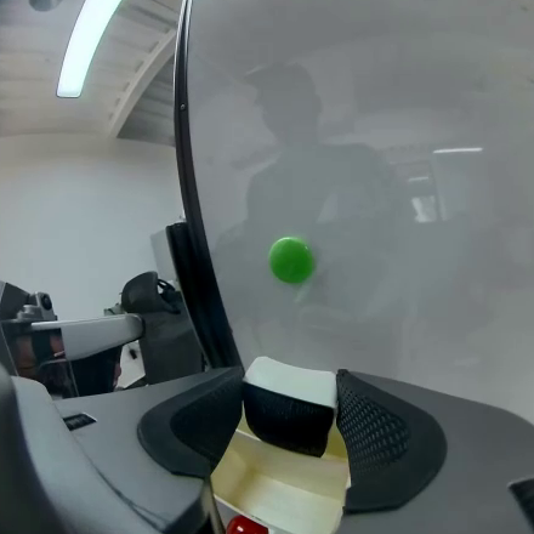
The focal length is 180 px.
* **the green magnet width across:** 34 millimeters.
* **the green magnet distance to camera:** 140 millimeters.
